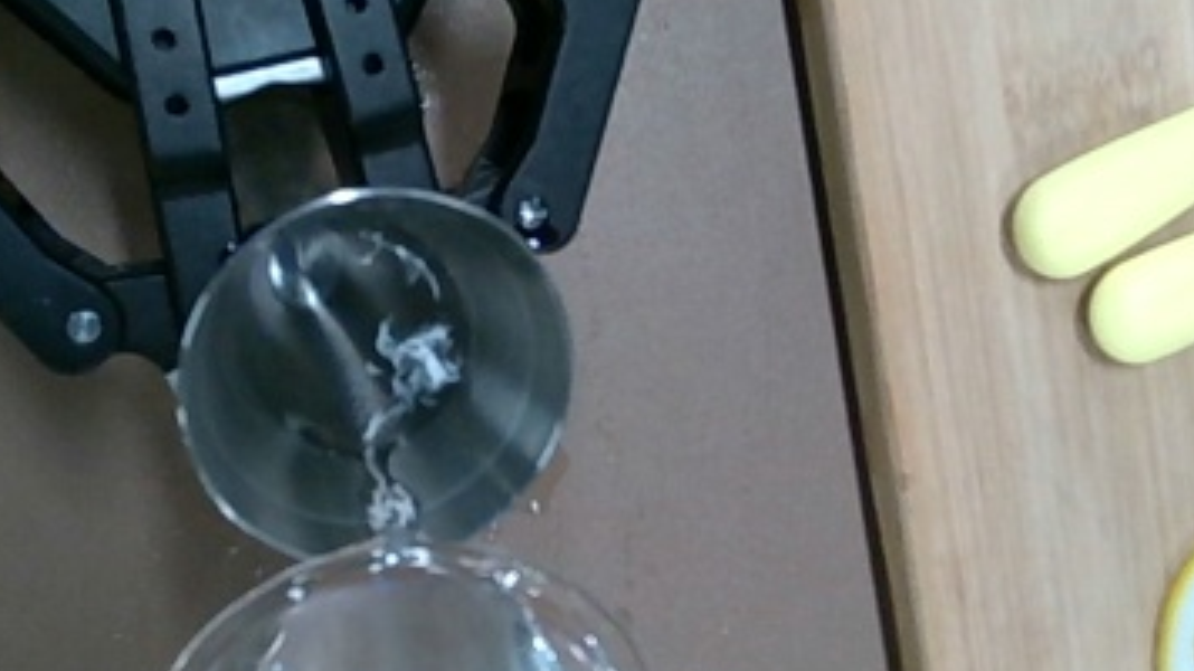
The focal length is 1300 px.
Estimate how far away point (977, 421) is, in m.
0.270
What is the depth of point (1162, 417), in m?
0.276
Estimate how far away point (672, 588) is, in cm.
28.3
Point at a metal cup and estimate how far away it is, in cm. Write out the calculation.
Pixel: (373, 360)
Endpoints: (179, 388), (569, 345)
Apparent span = √((569 - 179)² + (388 - 345)²) = 392 px
Real span ≈ 4.8 cm
Distance from the camera = focal length · real span / apparent span = 1300 · 4.8 / 392 = 15.9 cm
